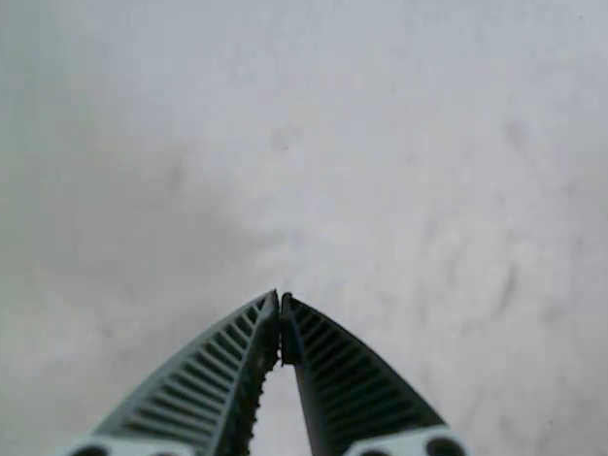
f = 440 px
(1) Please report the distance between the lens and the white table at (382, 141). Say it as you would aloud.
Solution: one hundred forty-nine millimetres
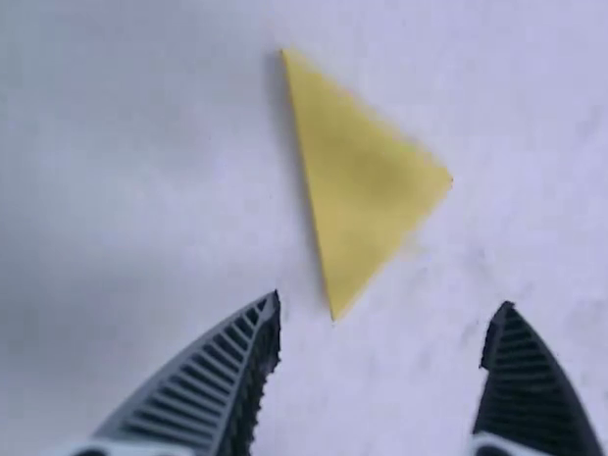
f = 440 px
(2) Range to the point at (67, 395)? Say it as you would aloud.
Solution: one hundred ninety-nine millimetres
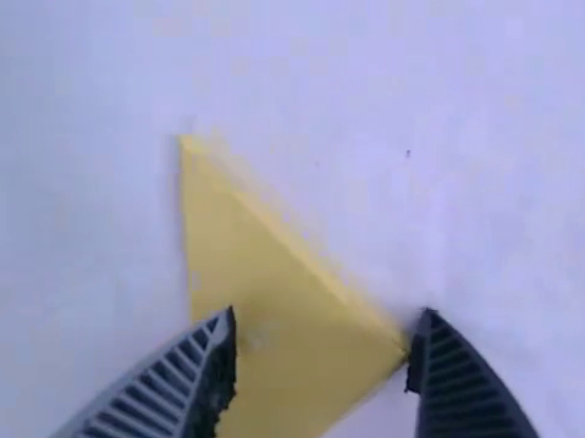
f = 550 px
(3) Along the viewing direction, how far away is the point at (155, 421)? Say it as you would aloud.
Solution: ninety millimetres
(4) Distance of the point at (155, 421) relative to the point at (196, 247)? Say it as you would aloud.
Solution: fifty-one millimetres
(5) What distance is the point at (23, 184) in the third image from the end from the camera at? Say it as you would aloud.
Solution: one hundred forty-six millimetres
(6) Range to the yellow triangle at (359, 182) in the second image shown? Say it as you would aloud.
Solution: one hundred sixty millimetres
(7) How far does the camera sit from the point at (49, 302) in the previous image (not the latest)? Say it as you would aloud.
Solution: one hundred eighty-two millimetres
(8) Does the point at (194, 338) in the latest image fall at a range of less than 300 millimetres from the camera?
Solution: yes
